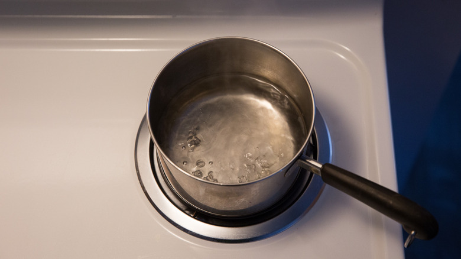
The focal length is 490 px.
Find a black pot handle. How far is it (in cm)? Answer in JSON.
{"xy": [378, 198], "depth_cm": 44.7}
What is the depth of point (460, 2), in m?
0.685
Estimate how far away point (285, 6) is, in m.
0.596
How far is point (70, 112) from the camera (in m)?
0.571
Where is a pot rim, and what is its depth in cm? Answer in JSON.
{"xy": [232, 184], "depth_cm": 45.0}
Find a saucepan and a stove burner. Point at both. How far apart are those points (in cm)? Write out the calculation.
Saucepan: at (248, 133), depth ~ 57.0 cm
Stove burner: at (230, 226), depth ~ 52.0 cm
Offset in the image plane ~ 9.9 cm
Depth offset = 57.0 - 52.0 = 5.0 cm
Straight-line distance = sqrt(offset in the image plane**2 + depth offset**2) = sqrt(9.9**2 + 5.0**2) = 11.1 cm
